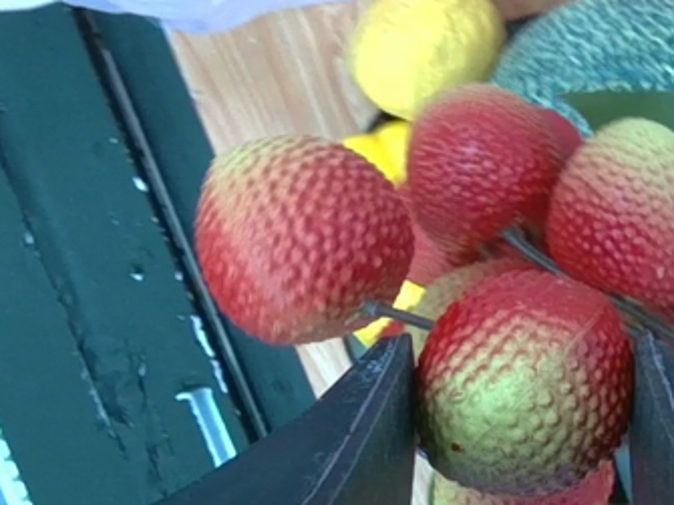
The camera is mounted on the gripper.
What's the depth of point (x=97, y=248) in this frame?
About 18.1 in
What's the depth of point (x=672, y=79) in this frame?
About 10.4 in
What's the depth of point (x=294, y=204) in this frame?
About 5.7 in
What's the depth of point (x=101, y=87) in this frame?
About 18.0 in
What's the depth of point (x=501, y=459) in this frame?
About 5.1 in
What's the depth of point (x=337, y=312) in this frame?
About 5.9 in
